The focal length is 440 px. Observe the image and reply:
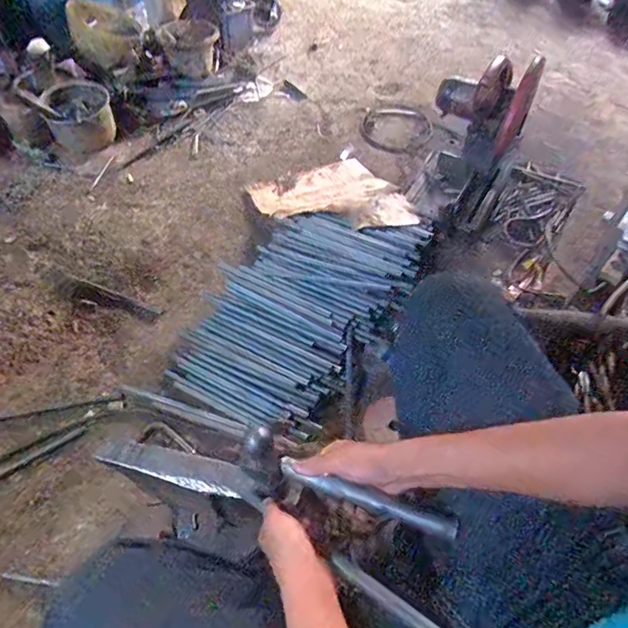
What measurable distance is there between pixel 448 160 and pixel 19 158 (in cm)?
148.9

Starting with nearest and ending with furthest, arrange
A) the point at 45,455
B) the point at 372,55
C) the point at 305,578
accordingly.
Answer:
1. the point at 305,578
2. the point at 45,455
3. the point at 372,55

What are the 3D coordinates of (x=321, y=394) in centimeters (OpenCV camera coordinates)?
(1.7, 18.7, 101.4)

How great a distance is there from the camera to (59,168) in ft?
5.079

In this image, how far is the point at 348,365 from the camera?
104.3 centimetres

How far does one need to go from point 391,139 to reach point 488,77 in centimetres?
69.8

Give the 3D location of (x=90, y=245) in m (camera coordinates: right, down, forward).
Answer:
(-0.695, -0.213, 1.352)

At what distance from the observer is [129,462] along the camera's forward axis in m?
0.621

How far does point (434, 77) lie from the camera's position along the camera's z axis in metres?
2.055

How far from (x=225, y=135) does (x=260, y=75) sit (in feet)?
1.557

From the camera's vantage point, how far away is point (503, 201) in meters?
1.423

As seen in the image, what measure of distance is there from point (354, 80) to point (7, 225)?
1.541 meters

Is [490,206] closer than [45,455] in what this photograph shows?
No

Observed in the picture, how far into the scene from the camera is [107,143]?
1595 millimetres

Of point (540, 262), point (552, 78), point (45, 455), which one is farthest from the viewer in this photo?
point (552, 78)

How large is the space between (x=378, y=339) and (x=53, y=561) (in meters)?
0.816

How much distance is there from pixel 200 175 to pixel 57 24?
41.04 inches

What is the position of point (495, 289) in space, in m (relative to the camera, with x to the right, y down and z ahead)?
(0.494, -0.067, 1.186)

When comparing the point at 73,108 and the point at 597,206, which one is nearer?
the point at 597,206

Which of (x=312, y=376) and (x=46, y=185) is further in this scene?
(x=46, y=185)

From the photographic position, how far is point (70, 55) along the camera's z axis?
1.811 meters

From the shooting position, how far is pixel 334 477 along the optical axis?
0.499m

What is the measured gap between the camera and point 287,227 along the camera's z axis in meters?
1.237
